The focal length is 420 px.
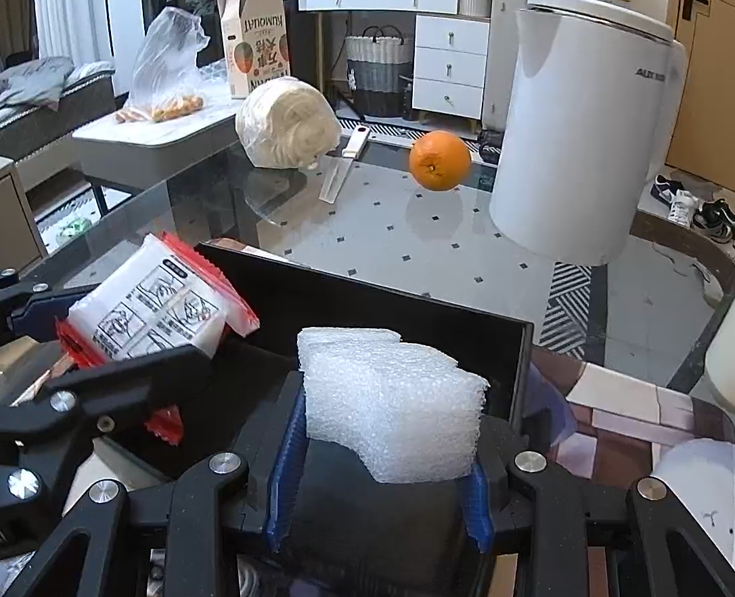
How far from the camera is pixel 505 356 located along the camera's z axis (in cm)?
17.6

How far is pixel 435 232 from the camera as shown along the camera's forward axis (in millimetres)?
367

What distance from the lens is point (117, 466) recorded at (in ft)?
0.463

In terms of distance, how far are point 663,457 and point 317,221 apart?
337 millimetres

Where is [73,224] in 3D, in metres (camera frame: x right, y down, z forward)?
(-1.000, -0.240, 1.135)

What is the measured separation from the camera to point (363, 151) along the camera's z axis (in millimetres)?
507

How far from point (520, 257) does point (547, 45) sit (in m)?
0.180

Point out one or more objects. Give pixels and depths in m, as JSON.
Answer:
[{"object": "white foam block", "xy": [390, 410], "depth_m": 0.079}]

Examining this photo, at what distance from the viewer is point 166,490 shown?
0.241 feet

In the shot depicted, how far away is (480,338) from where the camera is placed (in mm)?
178

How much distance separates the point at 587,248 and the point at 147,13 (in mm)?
3115

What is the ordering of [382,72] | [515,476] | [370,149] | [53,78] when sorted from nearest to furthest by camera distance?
[515,476], [370,149], [53,78], [382,72]

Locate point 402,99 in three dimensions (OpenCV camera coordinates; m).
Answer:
(0.175, -1.011, 1.944)

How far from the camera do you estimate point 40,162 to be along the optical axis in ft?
4.161

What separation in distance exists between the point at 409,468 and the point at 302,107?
0.456 meters

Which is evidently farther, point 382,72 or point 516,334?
point 382,72

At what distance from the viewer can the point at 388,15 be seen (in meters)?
1.865

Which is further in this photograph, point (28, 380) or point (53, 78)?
point (53, 78)
